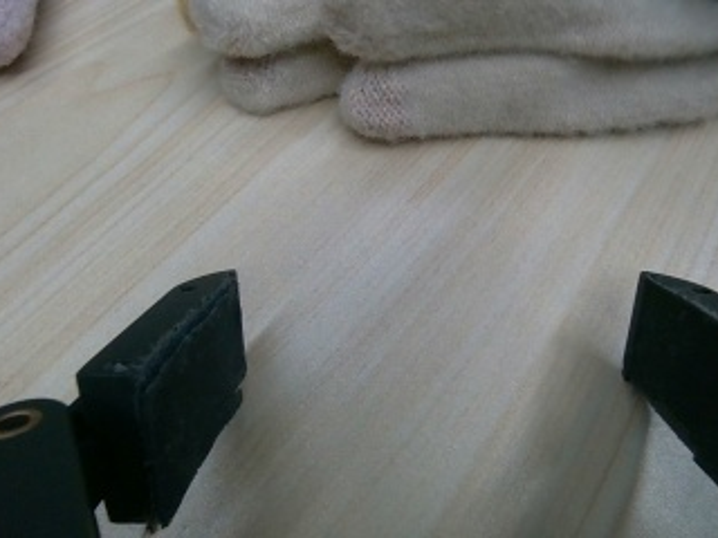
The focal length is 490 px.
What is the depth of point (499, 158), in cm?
13.0
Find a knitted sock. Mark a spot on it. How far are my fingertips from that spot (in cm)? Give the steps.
Where the fingertips would meet: at (434, 301), depth: about 11.4 cm
Knitted sock: at (503, 95), depth: about 12.5 cm
Forward = object depth - fingertip depth = 12.5 - 11.4 = 1.1 cm
Right of the fingertips: about 1.9 cm
Down from the fingertips: about -5.2 cm
Total distance = sqrt(forward^2 + right^2 + down^2) = sqrt(1.1^2 + 1.9^2 + (-5.2)^2) = 5.6 cm
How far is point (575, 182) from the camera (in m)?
0.126
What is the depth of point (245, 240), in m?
0.118
